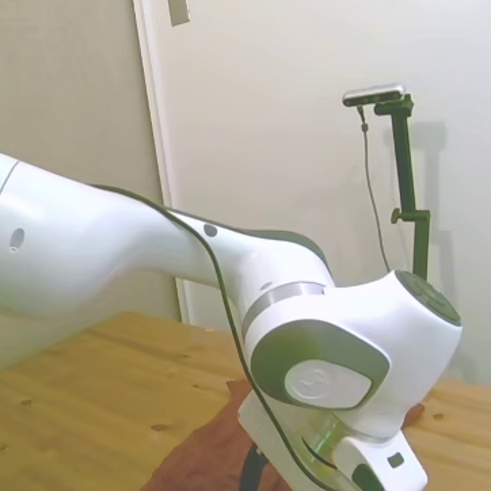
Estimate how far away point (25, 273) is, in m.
0.342
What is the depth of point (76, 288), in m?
0.363
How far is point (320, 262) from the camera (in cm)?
50.2
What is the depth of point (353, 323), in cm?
41.6
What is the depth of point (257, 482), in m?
0.595
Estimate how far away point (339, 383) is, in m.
0.413
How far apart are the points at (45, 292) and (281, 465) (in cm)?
33.6
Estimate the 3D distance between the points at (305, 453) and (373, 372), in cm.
16.5
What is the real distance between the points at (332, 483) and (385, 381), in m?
0.138
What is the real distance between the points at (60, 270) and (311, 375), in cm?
20.5
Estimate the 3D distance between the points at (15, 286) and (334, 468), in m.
0.343
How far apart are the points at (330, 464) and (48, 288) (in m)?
0.320
